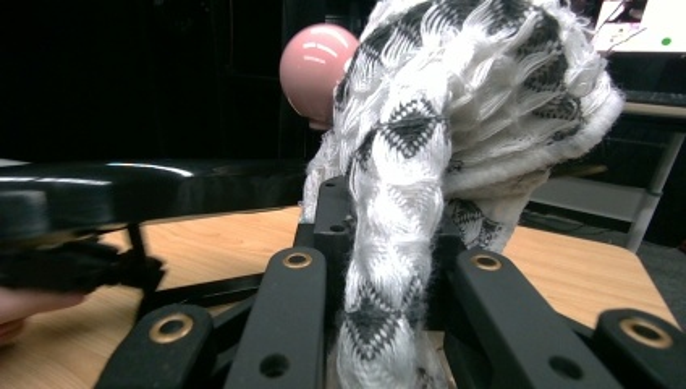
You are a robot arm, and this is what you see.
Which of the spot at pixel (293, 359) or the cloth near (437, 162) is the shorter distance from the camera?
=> the spot at pixel (293, 359)
